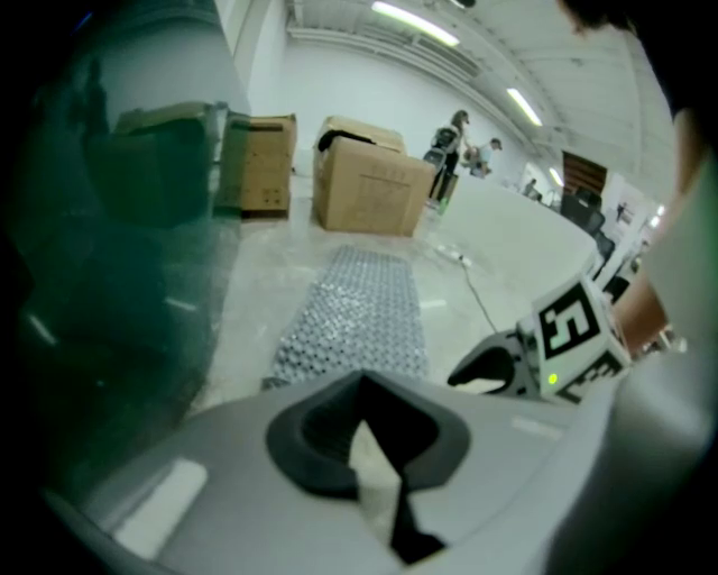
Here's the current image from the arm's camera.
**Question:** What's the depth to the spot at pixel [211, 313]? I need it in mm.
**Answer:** 288 millimetres

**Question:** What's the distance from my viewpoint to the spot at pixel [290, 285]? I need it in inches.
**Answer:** 19.7 inches

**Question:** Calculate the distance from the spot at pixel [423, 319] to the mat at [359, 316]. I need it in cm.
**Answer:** 20.6 centimetres

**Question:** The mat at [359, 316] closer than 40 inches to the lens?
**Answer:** yes

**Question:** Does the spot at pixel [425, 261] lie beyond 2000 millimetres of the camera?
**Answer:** no

